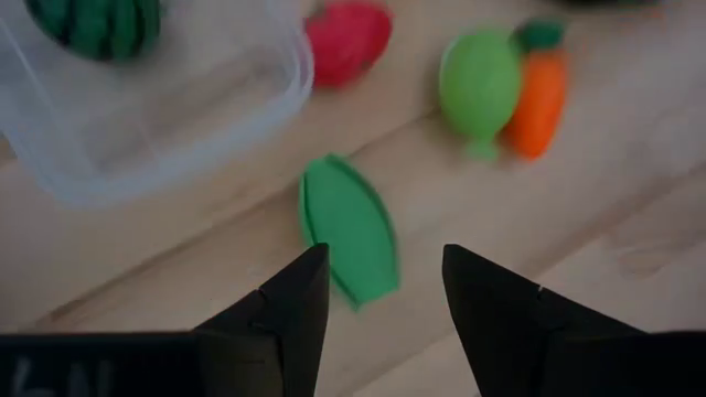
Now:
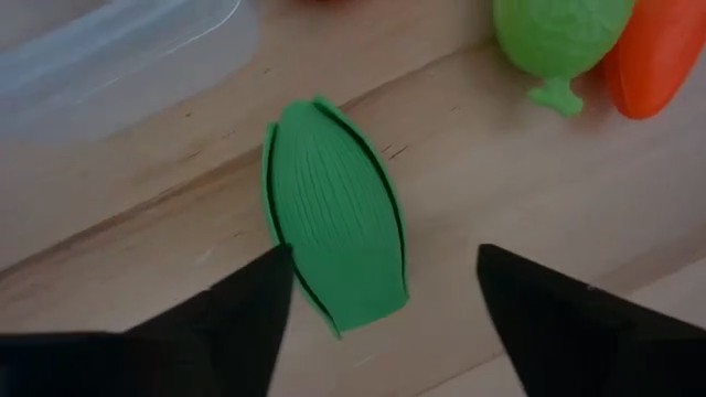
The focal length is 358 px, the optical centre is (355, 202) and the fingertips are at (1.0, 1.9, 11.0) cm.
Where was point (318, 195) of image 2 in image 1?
[342, 219]
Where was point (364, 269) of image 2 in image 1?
[373, 265]
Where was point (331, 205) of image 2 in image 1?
[351, 225]
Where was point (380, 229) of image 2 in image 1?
[382, 239]
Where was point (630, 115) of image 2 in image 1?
[526, 156]
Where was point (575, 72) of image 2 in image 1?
[492, 132]
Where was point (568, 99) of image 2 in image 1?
[489, 150]
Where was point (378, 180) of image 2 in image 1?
[374, 206]
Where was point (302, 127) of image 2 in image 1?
[323, 175]
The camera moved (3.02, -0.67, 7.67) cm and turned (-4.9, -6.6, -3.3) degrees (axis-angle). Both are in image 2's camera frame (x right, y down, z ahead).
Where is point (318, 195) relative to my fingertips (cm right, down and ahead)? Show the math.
Same point in image 1: (342, 219)
Lens distortion: small
Without the rotation = (342, 219) rotated by (4.9, 6.6, 3.3) degrees = (383, 189)
Shift in x = 383 - 318 = 65 px
Pixels from centre = 383 - 355 = 28 px
Depth = (focal length × move right - pixels from centre × move ahead) / shift = (358 × 3.02 - 28 × 7.67) / 65 = (1081.16 - 214.76) / 65 = 866.4 / 65 = 13.3 cm
Right of the camera = (x - centre x) × depth / focal length = (318 - 355) × 13.3 / 358 = -1.4 cm
Down from the camera = (y - centre y) × depth / focal length = (195 - 202) × 13.3 / 358 = -0.3 cm
Offset = (right, down, depth) - fingertips = (-1.4, -0.3, 13.3) - (1.0, 1.9, 11.0) = (-2.4, -2.2, 2.3) cm
Would the fingertips close on that exact spot? no
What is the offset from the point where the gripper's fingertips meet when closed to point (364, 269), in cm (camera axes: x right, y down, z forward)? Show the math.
Same point in image 1: (373, 265)
Lens distortion: small
Without the rotation = (373, 265) rotated by (4.9, 6.6, 3.3) degrees = (412, 236)
Shift in x = 412 - 364 = 48 px
Pixels from centre = 412 - 355 = 57 px
Depth = (focal length × move right - pixels from centre × move ahead) / shift = (358 × 3.02 - 57 × 7.67) / 48 = (1081.16 - 437.19) / 48 = 643.97 / 48 = 13.4 cm
Right of the camera = (x - centre x) × depth / focal length = (364 - 355) × 13.4 / 358 = 0.3 cm
Down from the camera = (y - centre y) × depth / focal length = (269 - 202) × 13.4 / 358 = 2.5 cm
Offset = (right, down, depth) - fingertips = (0.3, 2.5, 13.4) - (1.0, 1.9, 11.0) = (-0.7, 0.6, 2.4) cm
Would the fingertips close on that exact spot? no
